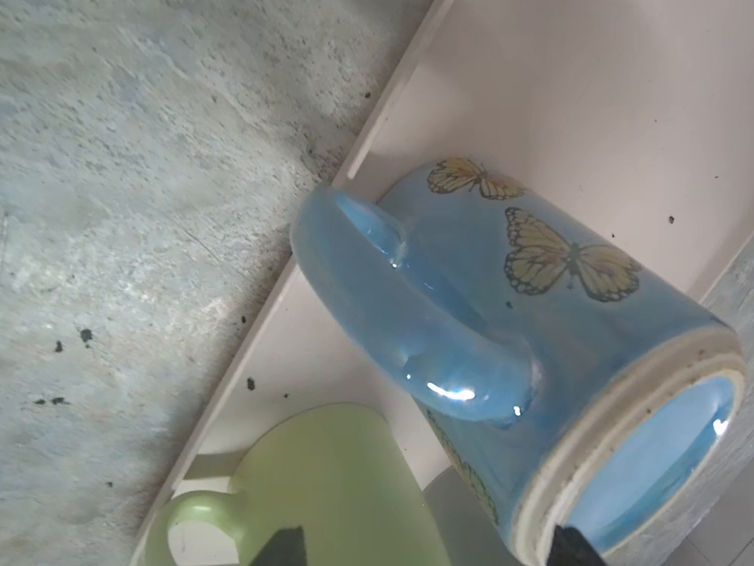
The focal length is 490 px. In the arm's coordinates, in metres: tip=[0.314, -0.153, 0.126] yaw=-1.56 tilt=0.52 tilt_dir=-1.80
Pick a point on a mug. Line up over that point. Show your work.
Mug: pixel (571, 375)
Going straight down, the gripper lands at: (264, 253)
Error right in the image: about 0.045 m
Error up in the image: about 0.013 m (measured parallel to the ground, though from here the point appears below the landing spot)
Image right, in the arm's axes = (cos(yaw), sin(yaw)) = (cos(-1.56), sin(-1.56)) = (0.011, -1.000)
Image up, in the arm's axes = (-sin(yaw), cos(yaw)) = (1.000, 0.011)
Move = error right * image right + error up * image up = 0.045 * (0.011, -1.000) + 0.013 * (1.000, 0.011) = (0.013, -0.045) m
Goal = tip + move = (0.314, -0.153) + (0.013, -0.045) = (0.327, -0.198) m
Distance to move = sqrt(0.013^2 + (-0.045)^2) = 0.047 m
Lined up before the move (within 0.02 m)? 0.047 >= 0.02, so no
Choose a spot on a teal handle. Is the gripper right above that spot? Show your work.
Teal handle: pixel (400, 310)
Going straight down, the gripper lands at: (264, 253)
Error right in the image: about 0.012 m
Error up in the image: about 0.028 m (measured parallel to the ground, though from here the point appears below the landing spot)
Image right, in the arm's axes = (cos(yaw), sin(yaw)) = (cos(-1.56), sin(-1.56)) = (0.011, -1.000)
Image up, in the arm's axes = (-sin(yaw), cos(yaw)) = (1.000, 0.011)
Move = error right * image right + error up * image up = 0.012 * (0.011, -1.000) + 0.028 * (1.000, 0.011) = (0.028, -0.012) m
Goal = tip + move = (0.314, -0.153) + (0.028, -0.012) = (0.342, -0.165) m
Distance to move = sqrt(0.028^2 + (-0.012)^2) = 0.030 m
Lined up (within 0.02 m)? 0.030 >= 0.02, so no
